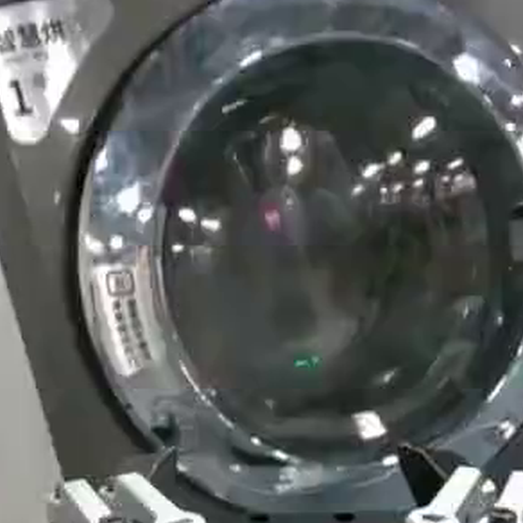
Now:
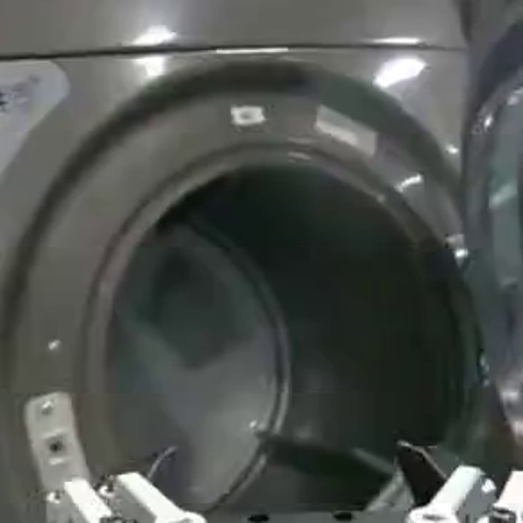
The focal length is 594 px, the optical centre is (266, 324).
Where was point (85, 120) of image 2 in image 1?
[130, 40]
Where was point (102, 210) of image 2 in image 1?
[147, 119]
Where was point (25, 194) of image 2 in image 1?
[84, 109]
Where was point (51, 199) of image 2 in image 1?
[104, 112]
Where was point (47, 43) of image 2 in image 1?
out of view
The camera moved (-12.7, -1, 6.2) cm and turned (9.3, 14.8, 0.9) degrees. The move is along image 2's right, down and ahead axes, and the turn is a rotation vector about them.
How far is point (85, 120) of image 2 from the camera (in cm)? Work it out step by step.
Same point in image 1: (130, 40)
Lens distortion: small
Without the rotation = (130, 40) rotated by (-9.3, -14.8, -0.9) degrees = (-35, 134)
Disparity in x = -35 - 85 = -120 px
Pixels from centre = -35 - 266 = -301 px
Depth = (focal length · move right - pixels from centre · move ahead) / disparity = (594 · (-12.7) - (-301) · 6.2) / (-120) = (-7543.8 - (-1866.2)) / (-120) = -5677.6 / (-120) = 47.3 cm
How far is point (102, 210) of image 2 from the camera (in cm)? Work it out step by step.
Same point in image 1: (147, 119)
Lens distortion: small
Without the rotation = (147, 119) rotated by (-9.3, -14.8, -0.9) degrees = (-19, 212)
Disparity in x = -19 - 102 = -121 px
Pixels from centre = -19 - 266 = -285 px
Depth = (focal length · move right - pixels from centre · move ahead) / disparity = (594 · (-12.7) - (-285) · 6.2) / (-121) = (-7543.8 - (-1767)) / (-121) = -5776.8 / (-121) = 47.7 cm
